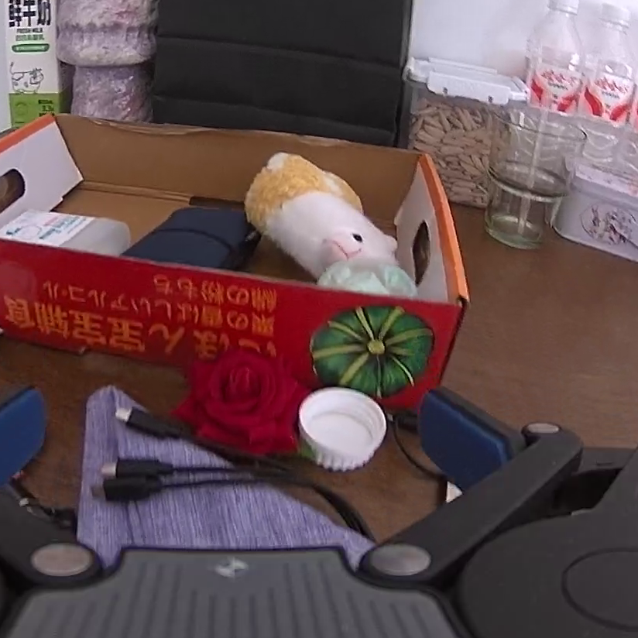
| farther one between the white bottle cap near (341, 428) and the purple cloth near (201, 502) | white bottle cap |
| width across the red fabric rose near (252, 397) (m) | 0.052 |
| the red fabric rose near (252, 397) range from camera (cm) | 24.9 |
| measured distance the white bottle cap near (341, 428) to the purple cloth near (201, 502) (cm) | 7.9 |
